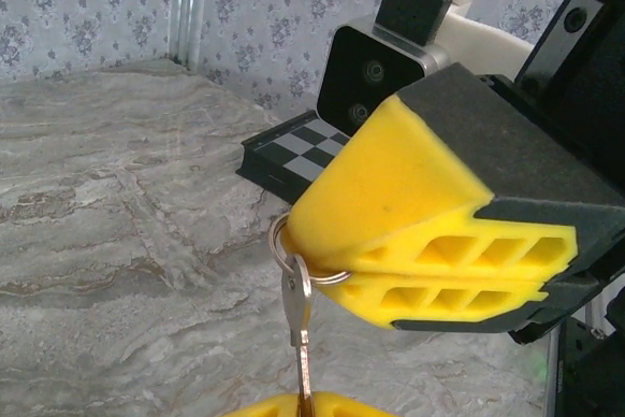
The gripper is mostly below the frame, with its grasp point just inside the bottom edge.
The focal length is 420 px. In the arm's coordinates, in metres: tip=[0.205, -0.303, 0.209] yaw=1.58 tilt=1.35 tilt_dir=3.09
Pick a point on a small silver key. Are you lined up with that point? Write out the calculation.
Small silver key: at (300, 311)
Going straight down, the gripper lands: below the image
Offset right in the image ≈ -0.006 m
Offset up in the image ≈ 0.012 m
Image right, in the arm's axes = (cos(yaw), sin(yaw)) = (cos(1.58), sin(1.58)) = (-0.009, 1.000)
Image up, in the arm's axes = (-sin(yaw), cos(yaw)) = (-1.000, -0.009)
Move = offset right * image right + offset up * image up = -0.006 * (-0.009, 1.000) + 0.012 * (-1.000, -0.009) = (-0.012, -0.006) m
Target = tip + move = (0.205, -0.303) + (-0.012, -0.006) = (0.193, -0.309) m
Length of the move = sqrt((-0.012)^2 + (-0.006)^2) = 0.013 m
Lined up (within 0.02 m)? 0.013 < 0.02, so yes
